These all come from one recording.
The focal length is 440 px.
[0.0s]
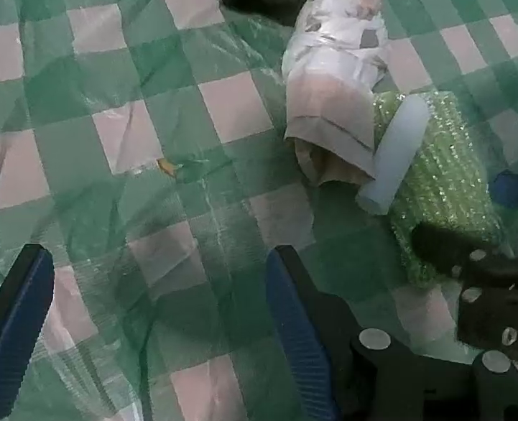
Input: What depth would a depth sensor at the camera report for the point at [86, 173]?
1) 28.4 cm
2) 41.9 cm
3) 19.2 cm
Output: 3) 19.2 cm
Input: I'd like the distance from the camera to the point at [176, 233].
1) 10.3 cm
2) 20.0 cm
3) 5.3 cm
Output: 2) 20.0 cm
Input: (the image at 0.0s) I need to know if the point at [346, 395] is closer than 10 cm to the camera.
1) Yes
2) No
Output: 1) Yes
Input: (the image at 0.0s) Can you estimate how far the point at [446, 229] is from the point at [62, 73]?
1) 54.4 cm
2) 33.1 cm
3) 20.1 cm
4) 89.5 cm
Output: 3) 20.1 cm
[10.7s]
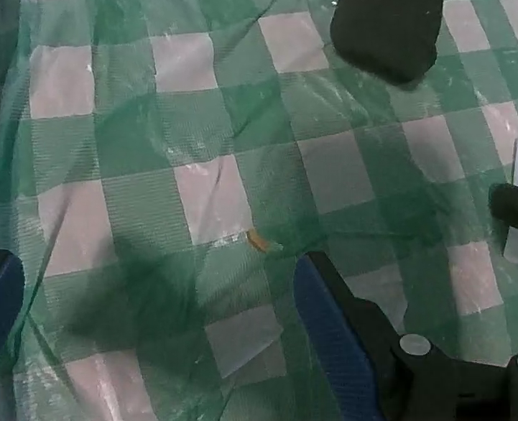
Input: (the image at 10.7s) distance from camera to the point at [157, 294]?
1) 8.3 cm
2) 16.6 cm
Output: 2) 16.6 cm
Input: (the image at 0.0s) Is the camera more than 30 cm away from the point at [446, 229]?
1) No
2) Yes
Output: 1) No
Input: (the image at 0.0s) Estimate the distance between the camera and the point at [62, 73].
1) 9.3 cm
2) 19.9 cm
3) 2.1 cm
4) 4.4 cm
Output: 2) 19.9 cm
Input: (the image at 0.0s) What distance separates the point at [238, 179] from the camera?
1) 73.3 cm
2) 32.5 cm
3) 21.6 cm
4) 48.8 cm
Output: 3) 21.6 cm
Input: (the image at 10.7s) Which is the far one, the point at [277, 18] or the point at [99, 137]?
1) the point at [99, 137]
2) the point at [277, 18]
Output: 2) the point at [277, 18]
